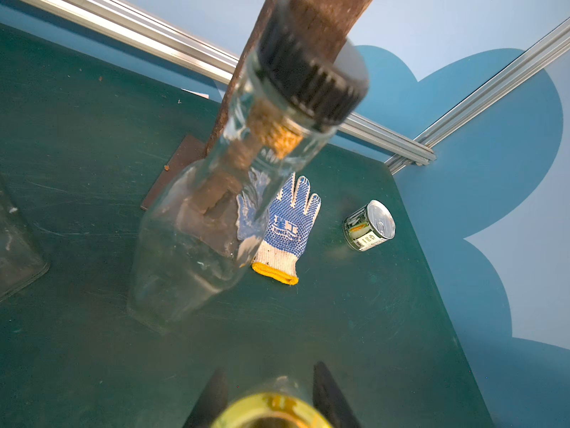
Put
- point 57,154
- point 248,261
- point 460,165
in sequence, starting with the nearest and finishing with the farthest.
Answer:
1. point 248,261
2. point 57,154
3. point 460,165

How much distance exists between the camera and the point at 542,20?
466 mm

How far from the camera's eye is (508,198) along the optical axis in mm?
533

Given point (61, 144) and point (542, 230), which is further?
point (542, 230)

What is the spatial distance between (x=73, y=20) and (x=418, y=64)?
0.531 m

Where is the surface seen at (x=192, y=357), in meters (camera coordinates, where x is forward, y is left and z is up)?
(0.237, 0.099, -0.142)

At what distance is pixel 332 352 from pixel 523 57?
24.71 inches

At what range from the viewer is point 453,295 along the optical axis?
579 millimetres

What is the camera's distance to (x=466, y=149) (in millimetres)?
601

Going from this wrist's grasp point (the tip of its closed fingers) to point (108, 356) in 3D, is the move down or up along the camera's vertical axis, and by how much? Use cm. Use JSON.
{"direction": "down", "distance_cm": 6.4}

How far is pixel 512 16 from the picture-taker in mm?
450

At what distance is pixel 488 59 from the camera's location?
50.9cm

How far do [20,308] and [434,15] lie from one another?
0.630 m

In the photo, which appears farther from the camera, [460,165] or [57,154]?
[460,165]

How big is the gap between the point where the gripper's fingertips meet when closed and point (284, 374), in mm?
232

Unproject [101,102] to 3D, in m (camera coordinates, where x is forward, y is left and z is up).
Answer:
(0.304, 0.238, 0.134)

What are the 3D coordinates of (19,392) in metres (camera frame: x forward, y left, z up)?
(0.161, 0.207, -0.129)

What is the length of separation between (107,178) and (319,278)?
0.315 m

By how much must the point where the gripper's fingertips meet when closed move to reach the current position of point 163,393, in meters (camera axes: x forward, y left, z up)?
(0.120, 0.111, -0.104)

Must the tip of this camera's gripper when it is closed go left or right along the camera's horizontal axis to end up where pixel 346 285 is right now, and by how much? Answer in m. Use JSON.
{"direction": "right", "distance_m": 0.110}

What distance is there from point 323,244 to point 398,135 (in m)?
0.353

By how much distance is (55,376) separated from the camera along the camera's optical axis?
0.176m

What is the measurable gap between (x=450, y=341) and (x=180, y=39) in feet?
2.325

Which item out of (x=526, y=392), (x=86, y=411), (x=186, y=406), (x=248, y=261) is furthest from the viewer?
(x=526, y=392)

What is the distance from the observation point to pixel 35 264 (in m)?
0.197

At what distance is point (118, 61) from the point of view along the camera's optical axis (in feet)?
1.114

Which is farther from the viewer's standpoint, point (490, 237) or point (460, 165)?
point (460, 165)
